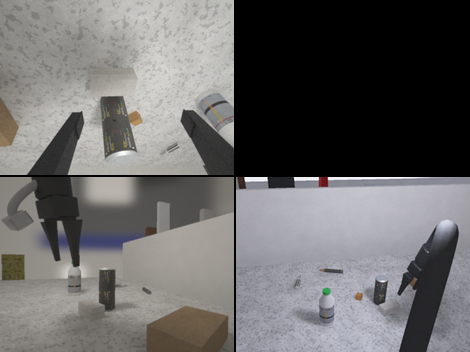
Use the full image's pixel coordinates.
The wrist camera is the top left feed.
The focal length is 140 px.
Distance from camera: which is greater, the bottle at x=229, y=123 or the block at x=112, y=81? the bottle
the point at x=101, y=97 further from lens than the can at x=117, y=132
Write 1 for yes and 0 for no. 1
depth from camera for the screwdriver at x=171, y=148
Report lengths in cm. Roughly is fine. ~54 centimeters
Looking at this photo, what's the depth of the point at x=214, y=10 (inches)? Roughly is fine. ~8 inches
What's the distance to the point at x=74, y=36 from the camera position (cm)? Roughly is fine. ~21 centimeters
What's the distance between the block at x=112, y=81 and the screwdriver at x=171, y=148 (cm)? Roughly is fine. ~45 centimeters
